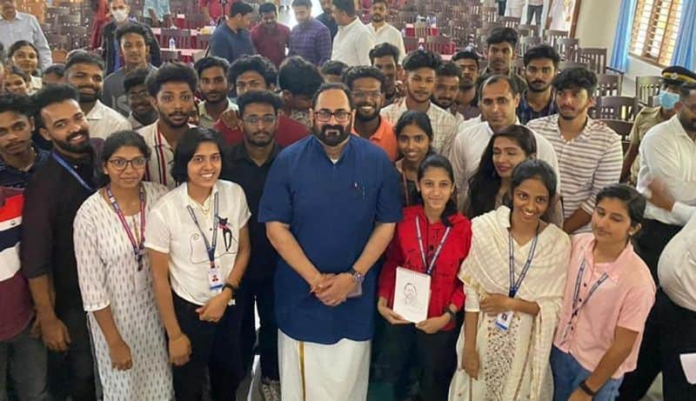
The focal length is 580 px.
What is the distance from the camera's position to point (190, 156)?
82.9 inches

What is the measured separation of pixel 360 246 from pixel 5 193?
1269 mm

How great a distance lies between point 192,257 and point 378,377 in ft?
3.44

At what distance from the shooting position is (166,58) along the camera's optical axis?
6250 mm

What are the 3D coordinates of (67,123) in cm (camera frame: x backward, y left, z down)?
(-219, 105, -29)

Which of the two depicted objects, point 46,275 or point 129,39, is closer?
point 46,275

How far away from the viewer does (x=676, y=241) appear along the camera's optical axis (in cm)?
207

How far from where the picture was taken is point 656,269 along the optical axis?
266 centimetres

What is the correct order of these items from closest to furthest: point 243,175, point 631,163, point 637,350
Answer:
point 637,350
point 243,175
point 631,163

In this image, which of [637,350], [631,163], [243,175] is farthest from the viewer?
[631,163]

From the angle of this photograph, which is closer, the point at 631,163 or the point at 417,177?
the point at 417,177

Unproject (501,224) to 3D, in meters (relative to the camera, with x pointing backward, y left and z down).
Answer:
(-2.10, -0.55, 0.09)

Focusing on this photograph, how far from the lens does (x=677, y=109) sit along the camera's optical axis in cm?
261

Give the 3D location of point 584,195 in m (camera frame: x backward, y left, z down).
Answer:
(-2.57, -1.04, -0.02)

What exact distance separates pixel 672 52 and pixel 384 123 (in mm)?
5584

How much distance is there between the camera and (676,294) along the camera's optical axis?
2072 mm

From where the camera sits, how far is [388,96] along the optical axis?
3.59 metres

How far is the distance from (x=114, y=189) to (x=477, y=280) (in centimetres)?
135

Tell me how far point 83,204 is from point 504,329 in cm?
156

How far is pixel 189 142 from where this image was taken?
212 cm

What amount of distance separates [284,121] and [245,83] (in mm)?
449

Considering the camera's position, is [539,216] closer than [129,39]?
Yes

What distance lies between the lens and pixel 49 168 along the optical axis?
209 centimetres
